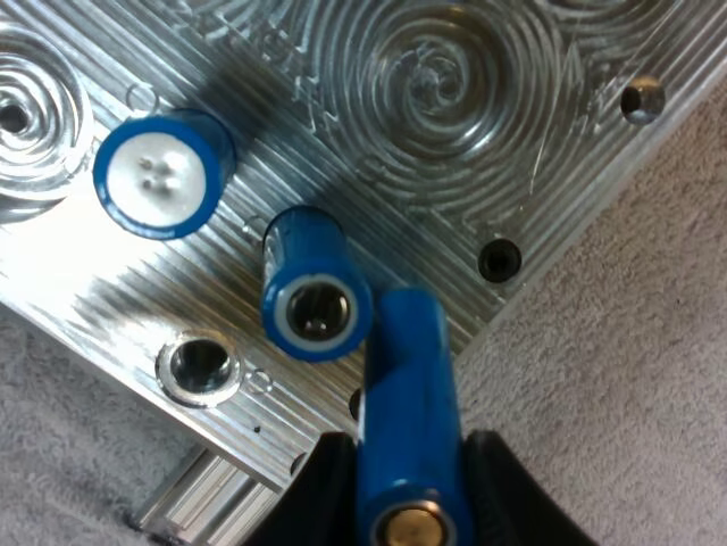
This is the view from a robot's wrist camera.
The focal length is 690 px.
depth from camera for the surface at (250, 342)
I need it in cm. 15.6 centimeters.
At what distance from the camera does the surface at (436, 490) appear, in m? The surface at (436, 490) sits about 0.095 meters away.
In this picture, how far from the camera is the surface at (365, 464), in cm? Its depth is about 10.2 centimeters.
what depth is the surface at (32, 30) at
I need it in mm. It's 132 millimeters away.
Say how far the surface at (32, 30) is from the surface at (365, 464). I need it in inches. I get 4.0 inches.
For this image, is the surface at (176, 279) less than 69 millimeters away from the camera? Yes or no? No
